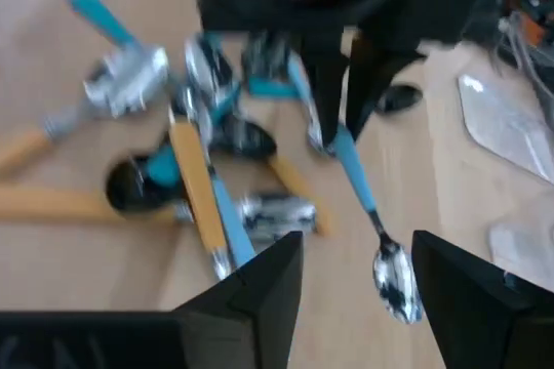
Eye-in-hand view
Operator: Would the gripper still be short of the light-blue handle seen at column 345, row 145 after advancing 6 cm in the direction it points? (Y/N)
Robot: Y
